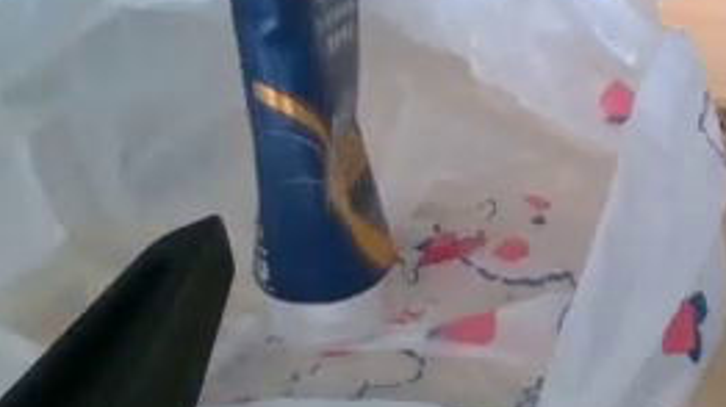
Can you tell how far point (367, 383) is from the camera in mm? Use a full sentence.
Seen from the camera, point (367, 383) lies at a depth of 347 millimetres.
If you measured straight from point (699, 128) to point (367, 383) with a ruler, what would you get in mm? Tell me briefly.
distance from point (699, 128) to point (367, 383) is roughly 156 millimetres
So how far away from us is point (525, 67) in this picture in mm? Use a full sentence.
Seen from the camera, point (525, 67) lies at a depth of 398 millimetres.
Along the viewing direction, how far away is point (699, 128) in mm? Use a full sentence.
The distance from the camera to point (699, 128) comes out to 295 millimetres.
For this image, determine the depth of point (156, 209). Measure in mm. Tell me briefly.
In camera coordinates, point (156, 209) has a depth of 434 millimetres.
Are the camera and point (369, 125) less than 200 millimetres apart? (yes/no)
No.
